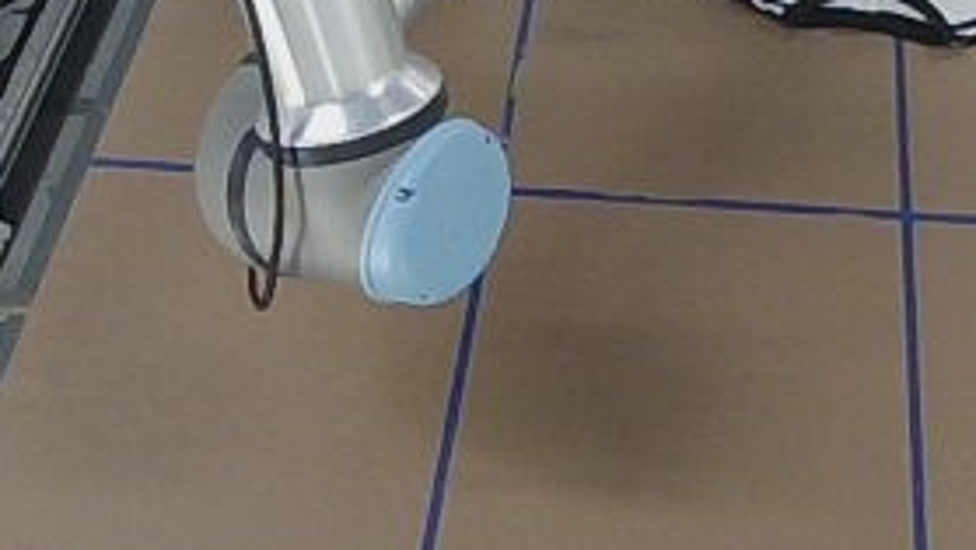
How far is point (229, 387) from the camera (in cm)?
113.0
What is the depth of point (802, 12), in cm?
138.0
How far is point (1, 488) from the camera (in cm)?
107.3
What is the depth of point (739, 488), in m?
1.075
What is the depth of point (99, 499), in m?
1.067
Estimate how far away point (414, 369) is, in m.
1.140
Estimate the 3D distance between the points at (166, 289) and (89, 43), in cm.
152.5
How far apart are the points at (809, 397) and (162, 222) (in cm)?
63.1
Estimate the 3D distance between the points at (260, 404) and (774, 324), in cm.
45.6
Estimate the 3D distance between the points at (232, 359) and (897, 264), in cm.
60.8
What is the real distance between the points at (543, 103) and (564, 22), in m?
0.116
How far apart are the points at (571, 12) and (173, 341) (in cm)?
53.1
